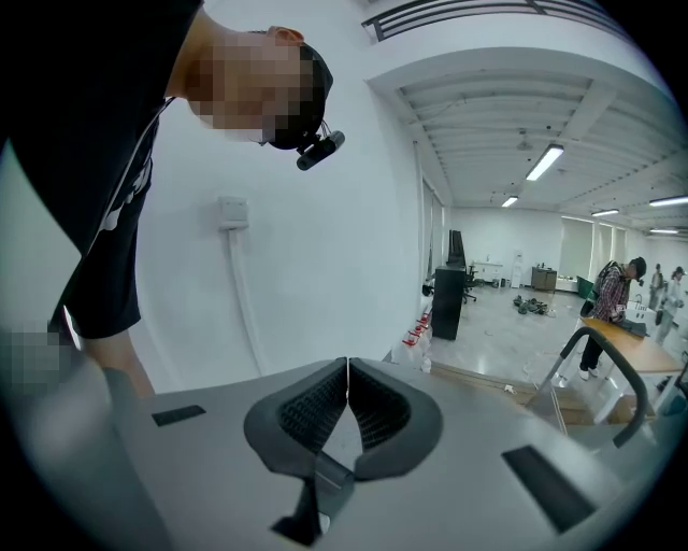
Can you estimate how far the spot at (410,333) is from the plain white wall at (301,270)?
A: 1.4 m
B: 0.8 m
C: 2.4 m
A
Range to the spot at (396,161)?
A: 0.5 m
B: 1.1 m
B
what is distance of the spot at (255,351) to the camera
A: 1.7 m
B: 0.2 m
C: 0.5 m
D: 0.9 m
C
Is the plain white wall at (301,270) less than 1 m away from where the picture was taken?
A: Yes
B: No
A
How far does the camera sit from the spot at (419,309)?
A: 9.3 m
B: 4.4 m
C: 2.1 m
C
